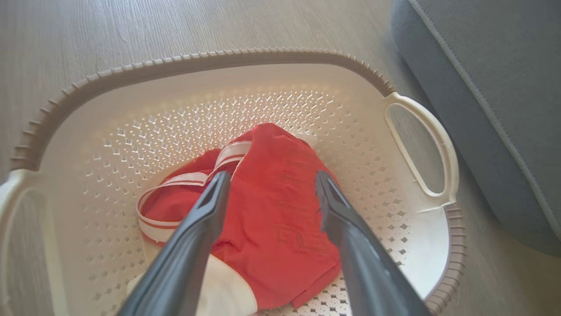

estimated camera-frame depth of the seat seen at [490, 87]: 30cm
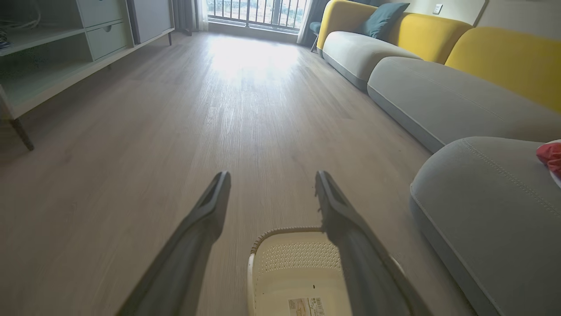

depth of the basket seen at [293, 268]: 53cm
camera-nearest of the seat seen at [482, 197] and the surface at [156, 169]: the seat seen at [482, 197]
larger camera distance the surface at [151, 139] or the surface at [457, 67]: the surface at [457, 67]
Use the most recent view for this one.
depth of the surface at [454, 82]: 108cm
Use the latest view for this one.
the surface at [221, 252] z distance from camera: 57cm
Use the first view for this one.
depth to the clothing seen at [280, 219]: 23cm
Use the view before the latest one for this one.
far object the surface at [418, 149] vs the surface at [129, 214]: the surface at [418, 149]
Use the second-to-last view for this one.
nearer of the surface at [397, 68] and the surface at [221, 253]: the surface at [221, 253]
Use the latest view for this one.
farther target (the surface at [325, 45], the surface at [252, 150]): the surface at [325, 45]
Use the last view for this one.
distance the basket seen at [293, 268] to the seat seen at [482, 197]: 48cm
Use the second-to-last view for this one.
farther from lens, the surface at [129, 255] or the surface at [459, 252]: the surface at [129, 255]
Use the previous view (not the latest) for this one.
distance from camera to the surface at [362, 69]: 19cm
